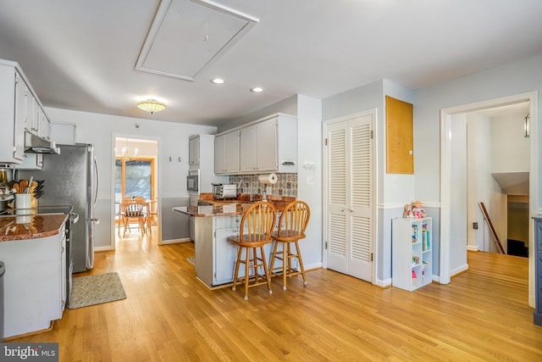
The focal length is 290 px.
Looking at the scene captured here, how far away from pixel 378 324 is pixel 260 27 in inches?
102

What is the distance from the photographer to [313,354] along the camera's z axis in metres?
2.03

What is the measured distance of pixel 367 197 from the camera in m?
3.52

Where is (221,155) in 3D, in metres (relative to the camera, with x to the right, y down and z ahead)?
(-0.93, -0.48, 5.43)

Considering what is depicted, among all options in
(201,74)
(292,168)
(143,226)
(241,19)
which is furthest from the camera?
(143,226)

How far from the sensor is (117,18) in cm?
210

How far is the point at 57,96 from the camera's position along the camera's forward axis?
13.2 ft

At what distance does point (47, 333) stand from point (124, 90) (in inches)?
109

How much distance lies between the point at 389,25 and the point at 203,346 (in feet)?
9.07

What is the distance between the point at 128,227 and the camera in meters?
7.04

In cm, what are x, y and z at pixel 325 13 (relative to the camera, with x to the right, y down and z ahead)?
(38, -117, 203)

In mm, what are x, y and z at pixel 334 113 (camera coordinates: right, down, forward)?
(865, -916, 3930)

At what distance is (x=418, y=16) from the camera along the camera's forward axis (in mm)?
2082

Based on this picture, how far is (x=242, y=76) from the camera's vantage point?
330 centimetres

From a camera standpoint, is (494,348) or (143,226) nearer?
(494,348)

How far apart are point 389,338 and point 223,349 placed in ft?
4.15

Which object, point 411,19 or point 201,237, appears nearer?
point 411,19

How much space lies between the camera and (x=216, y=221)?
10.5ft

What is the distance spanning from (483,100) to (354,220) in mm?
1909

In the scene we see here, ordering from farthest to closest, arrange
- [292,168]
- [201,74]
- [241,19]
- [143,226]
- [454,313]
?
[143,226] → [292,168] → [201,74] → [454,313] → [241,19]

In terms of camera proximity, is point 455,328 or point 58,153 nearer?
point 455,328

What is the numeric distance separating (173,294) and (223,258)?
0.64 meters

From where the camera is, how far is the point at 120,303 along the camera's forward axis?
290 centimetres
